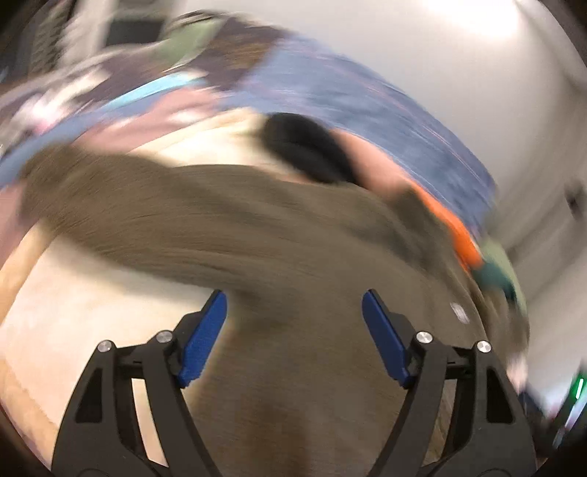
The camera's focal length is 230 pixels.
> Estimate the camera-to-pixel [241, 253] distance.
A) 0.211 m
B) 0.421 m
A)
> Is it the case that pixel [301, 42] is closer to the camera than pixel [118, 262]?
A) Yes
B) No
B)
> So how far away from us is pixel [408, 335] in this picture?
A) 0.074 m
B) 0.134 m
A)
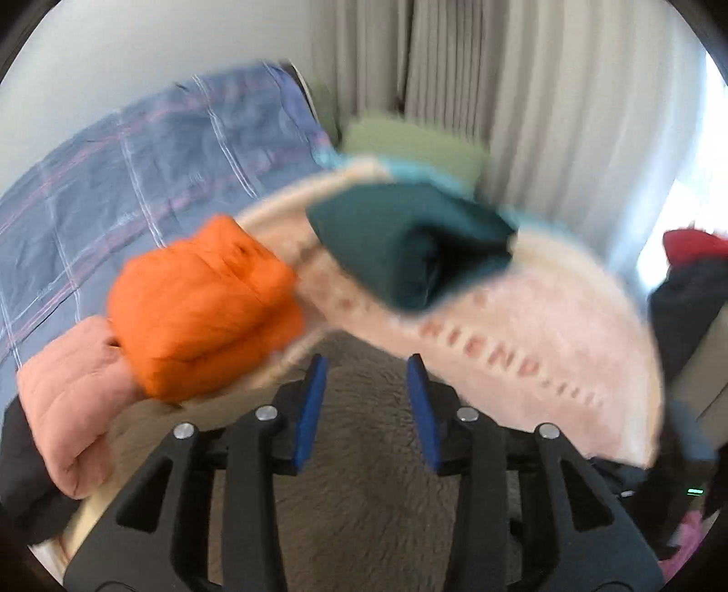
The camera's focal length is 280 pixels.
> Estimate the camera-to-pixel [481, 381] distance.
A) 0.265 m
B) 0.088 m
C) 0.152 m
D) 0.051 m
A)
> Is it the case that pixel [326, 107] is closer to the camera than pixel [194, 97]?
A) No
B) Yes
A)
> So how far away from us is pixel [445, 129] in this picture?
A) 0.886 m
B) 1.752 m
A)
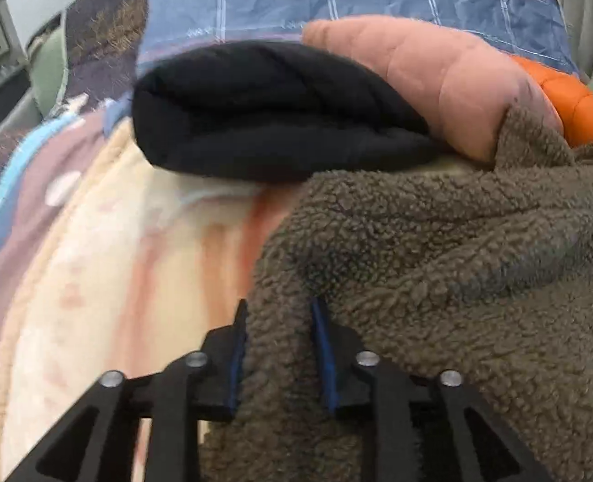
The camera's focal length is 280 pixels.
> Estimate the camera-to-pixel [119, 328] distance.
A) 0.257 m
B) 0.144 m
B)
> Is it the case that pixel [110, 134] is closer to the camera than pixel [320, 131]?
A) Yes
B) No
B)
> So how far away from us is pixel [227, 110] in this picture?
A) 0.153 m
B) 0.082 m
A)
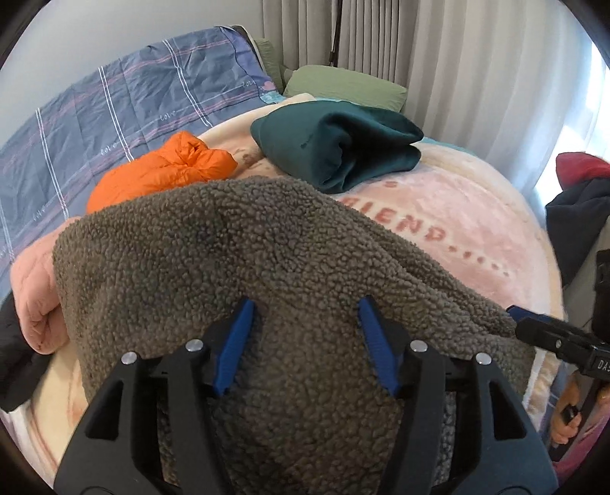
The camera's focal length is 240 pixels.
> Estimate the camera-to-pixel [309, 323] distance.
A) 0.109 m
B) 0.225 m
A)
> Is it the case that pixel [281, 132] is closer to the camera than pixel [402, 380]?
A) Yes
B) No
B)
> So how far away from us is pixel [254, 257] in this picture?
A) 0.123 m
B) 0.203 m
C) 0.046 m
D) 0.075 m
A)
